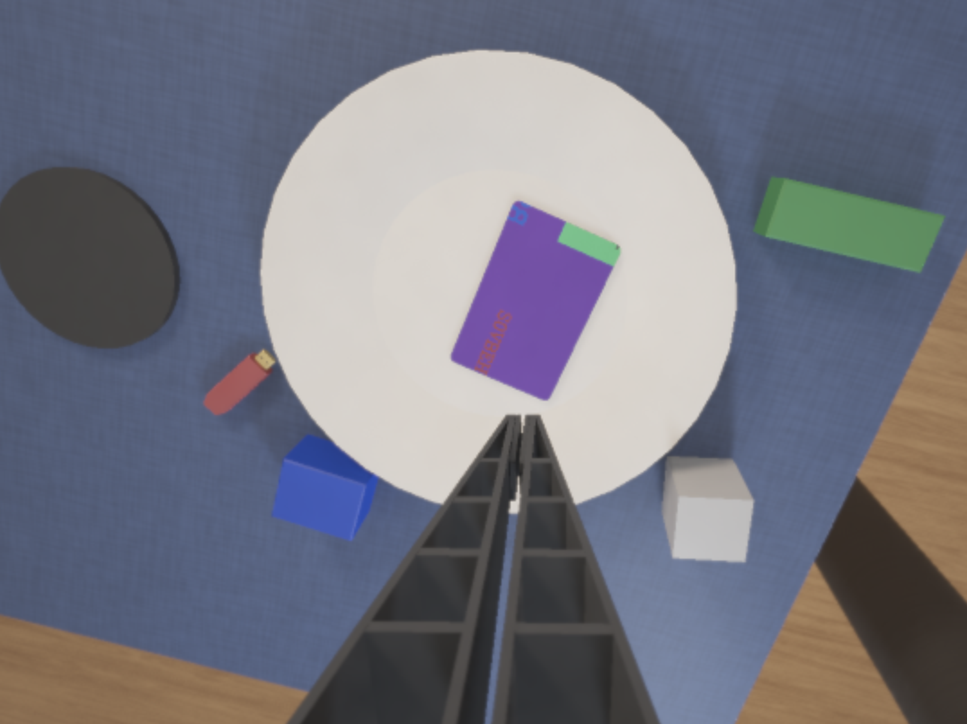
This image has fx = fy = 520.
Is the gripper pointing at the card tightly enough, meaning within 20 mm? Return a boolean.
true
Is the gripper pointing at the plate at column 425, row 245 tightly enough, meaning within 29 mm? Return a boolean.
false
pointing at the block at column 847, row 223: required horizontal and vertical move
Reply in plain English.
For the TCP to aim directly at the block at column 847, row 223, the required in-plane correction is 130 mm to the right and 48 mm up.
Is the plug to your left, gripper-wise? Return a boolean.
true
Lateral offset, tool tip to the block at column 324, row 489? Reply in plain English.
Laterally, the block at column 324, row 489 lies away from the gripper tips by 106 mm to the left.
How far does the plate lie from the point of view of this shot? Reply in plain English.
The range from the camera to the plate is 243 mm.
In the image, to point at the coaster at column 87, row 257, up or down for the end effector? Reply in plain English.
The gripper, to aim squarely at the coaster, must move in the image up.
